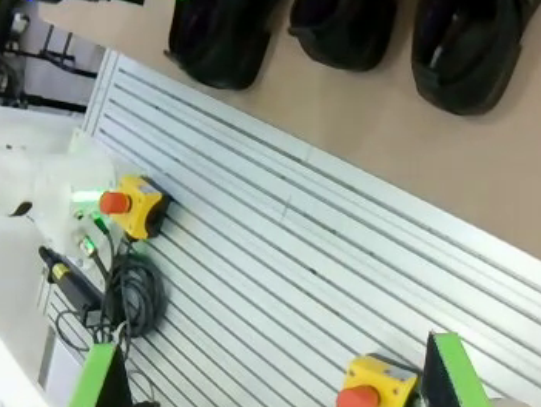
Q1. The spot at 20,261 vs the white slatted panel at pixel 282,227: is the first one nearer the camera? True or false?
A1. false

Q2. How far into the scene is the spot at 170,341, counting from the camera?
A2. 895 millimeters

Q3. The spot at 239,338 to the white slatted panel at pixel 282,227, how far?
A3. 181 millimeters

